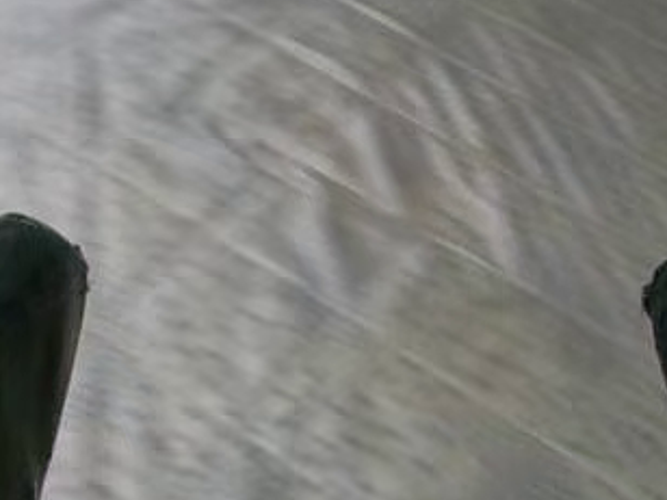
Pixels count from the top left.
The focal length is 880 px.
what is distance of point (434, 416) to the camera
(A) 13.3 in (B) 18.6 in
B
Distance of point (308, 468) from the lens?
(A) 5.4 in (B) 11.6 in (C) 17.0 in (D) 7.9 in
C
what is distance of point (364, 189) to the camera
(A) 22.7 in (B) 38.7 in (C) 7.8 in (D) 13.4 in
A
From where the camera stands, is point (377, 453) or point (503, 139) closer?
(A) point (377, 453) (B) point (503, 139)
A
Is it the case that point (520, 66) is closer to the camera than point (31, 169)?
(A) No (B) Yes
A
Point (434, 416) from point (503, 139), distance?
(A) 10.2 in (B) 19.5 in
A
